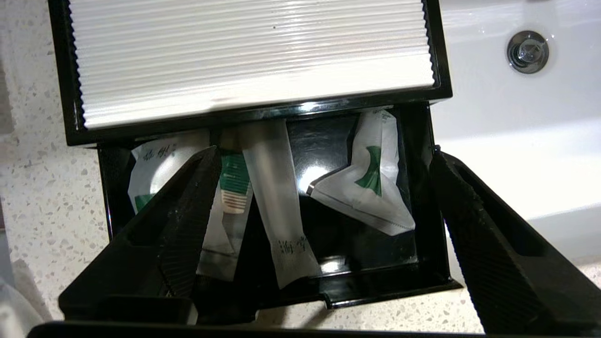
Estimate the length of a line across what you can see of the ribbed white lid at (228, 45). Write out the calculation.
Physical size: about 20.5 cm
Edges: (77, 65), (426, 20)
Size in pixels = sqrt((426 - 77)^2 + (65 - 20)^2) = 352 px
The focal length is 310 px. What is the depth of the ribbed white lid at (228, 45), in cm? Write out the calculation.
Distance from the camera = focal length * physical size / size in pixels = 310 * 20.5 / 352 = 18.1 cm
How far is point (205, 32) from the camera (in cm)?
17.6
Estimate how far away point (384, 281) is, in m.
0.205
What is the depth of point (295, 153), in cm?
23.0
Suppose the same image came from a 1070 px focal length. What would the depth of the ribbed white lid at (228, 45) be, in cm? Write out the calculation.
Distance from the camera = focal length * physical size / size in pixels = 1070 * 20.5 / 352 = 62.3 cm
